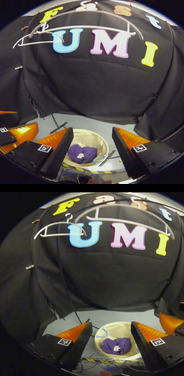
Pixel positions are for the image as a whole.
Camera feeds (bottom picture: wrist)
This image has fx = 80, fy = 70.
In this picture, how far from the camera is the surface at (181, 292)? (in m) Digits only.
0.53

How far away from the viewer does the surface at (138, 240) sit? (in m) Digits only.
0.53

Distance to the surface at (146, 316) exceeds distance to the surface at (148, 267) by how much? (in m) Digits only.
0.29

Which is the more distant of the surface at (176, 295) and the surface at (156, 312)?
surface at (156, 312)

